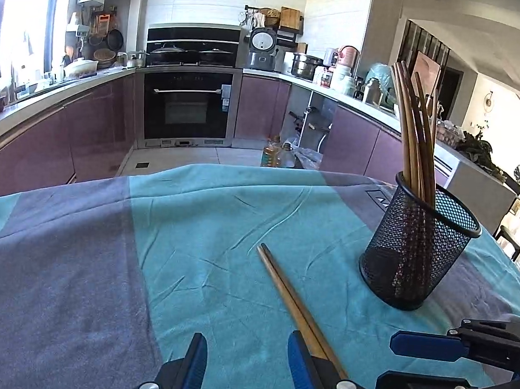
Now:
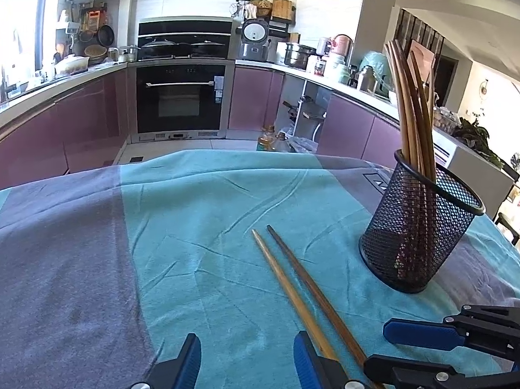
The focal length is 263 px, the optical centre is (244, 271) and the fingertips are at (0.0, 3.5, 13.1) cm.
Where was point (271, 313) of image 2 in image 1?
[273, 328]
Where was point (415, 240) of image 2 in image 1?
[413, 260]
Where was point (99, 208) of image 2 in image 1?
[109, 221]
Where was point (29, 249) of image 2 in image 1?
[40, 258]
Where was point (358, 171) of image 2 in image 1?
[361, 188]
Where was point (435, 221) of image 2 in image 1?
[432, 243]
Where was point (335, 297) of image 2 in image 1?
[334, 313]
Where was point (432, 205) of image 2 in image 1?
[431, 228]
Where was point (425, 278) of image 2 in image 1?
[421, 296]
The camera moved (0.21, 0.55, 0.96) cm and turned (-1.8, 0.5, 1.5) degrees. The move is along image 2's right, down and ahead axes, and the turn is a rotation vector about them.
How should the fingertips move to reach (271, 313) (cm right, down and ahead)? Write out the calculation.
Match in image 1: (273, 328)
Lens distortion: small
Without the rotation = (273, 328) rotated by (1.8, -0.5, -1.5) degrees = (272, 319)
Disparity in y = 319 − 313 = 6 px, too small to triangulate
Estimated depth ≈ 15.1 cm
Right of the camera = (x − centre x) × depth / focal length = (271 − 244) × 15.1 / 263 = 1.6 cm
Down from the camera = (y − centre y) × depth / focal length = (313 − 271) × 15.1 / 263 = 2.4 cm
Offset = (right, down, depth) − fingertips = (1.6, 2.4, 15.1) − (0.0, 3.5, 13.1) = (1.6, -1.1, 2.0) cm
If I closed now, would that point be between the fingertips? no
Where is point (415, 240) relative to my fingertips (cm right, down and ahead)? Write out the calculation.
Match in image 1: (413, 260)
Lens distortion: too large to triangulate
Estimated depth ≈ 15.2 cm
Right of the camera ≈ 11.8 cm
Down from the camera ≈ -2.1 cm
Offset = (right, down, depth) − fingertips = (11.8, -2.1, 15.2) − (0.0, 3.5, 13.1) = (11.8, -5.6, 2.1) cm
If I closed now, would that point be between the fingertips? no
